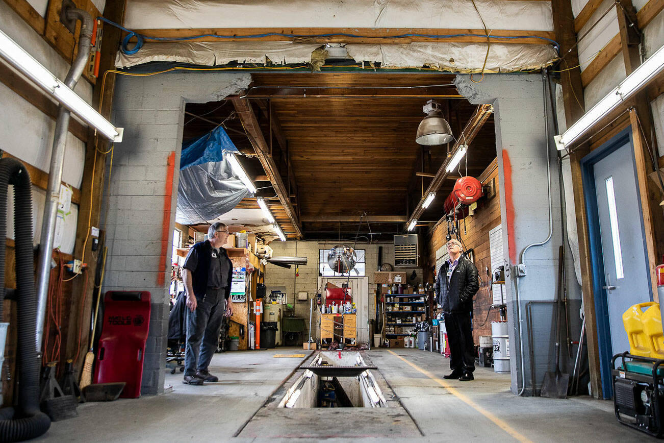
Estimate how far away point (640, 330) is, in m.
3.062
